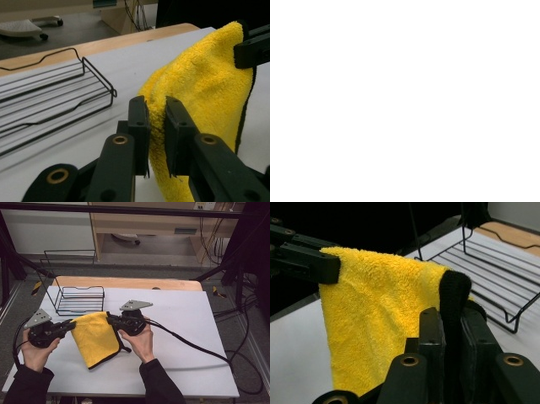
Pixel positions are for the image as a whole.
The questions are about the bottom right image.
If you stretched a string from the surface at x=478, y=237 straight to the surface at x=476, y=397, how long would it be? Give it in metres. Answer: 0.476
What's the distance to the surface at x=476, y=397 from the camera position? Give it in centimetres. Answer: 7.1
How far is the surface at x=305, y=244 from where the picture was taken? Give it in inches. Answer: 7.1
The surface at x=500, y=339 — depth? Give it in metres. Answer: 0.281
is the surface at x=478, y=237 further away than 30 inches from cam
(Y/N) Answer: N
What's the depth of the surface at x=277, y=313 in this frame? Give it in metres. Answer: 1.543
